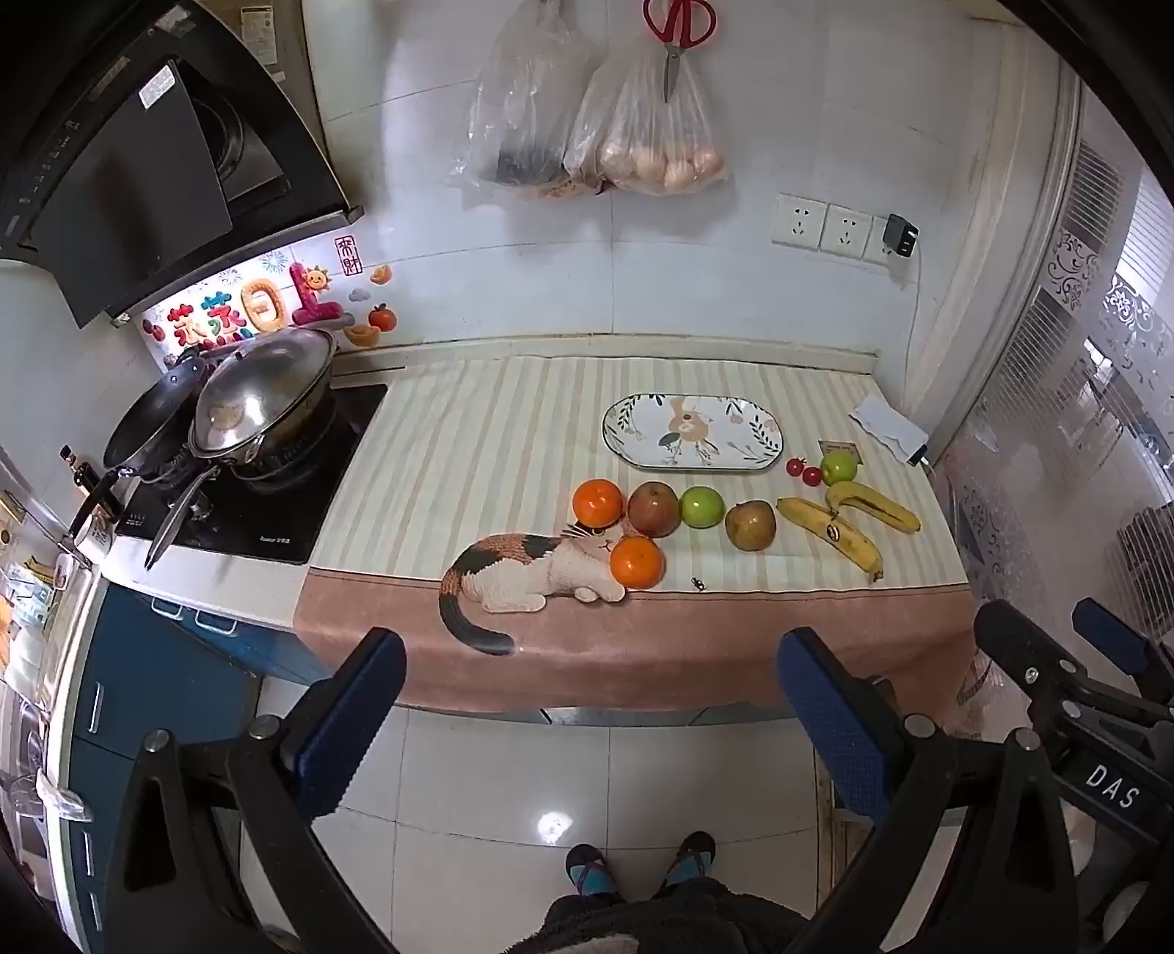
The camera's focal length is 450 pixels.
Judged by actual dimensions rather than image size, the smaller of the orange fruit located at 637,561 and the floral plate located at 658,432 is the orange fruit.
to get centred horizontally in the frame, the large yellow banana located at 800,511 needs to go left.
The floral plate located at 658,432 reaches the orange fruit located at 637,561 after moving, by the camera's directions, 2.0 inches left, 6.9 inches down and 6.9 inches back.
